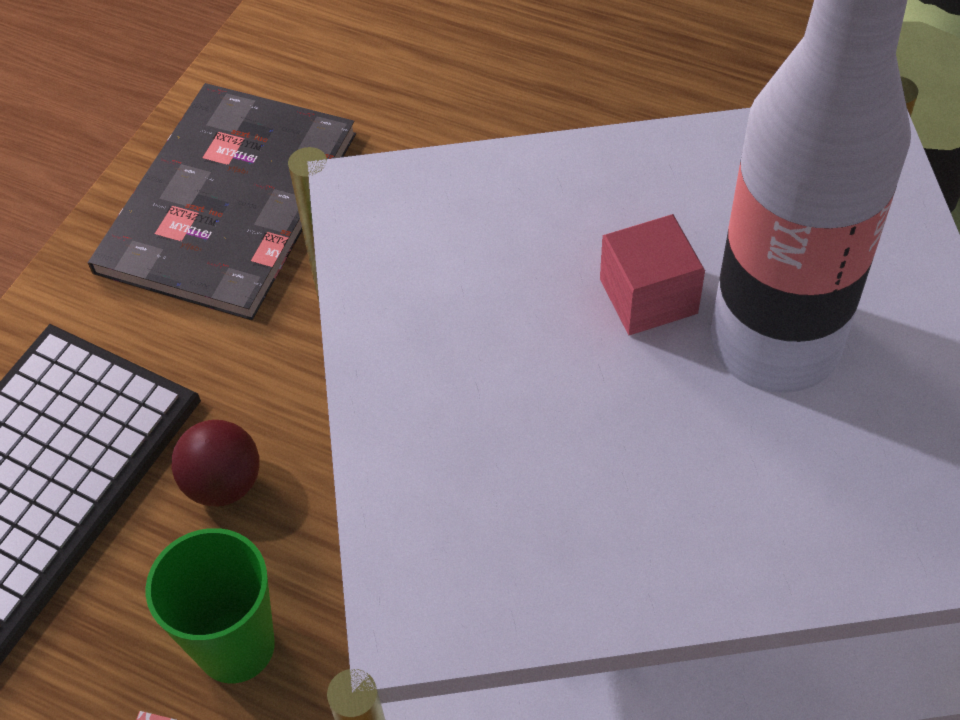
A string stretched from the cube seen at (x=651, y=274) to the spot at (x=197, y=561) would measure 36.0 cm.
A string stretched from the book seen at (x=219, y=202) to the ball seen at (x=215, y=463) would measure 25.3 cm.
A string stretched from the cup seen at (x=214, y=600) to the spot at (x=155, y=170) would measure 37.3 cm.
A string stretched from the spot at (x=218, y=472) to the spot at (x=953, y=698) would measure 45.7 cm.
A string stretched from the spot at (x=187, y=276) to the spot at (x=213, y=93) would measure 18.4 cm.
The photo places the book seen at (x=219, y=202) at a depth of 105.4 cm.
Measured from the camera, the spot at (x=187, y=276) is 101.6 cm away.
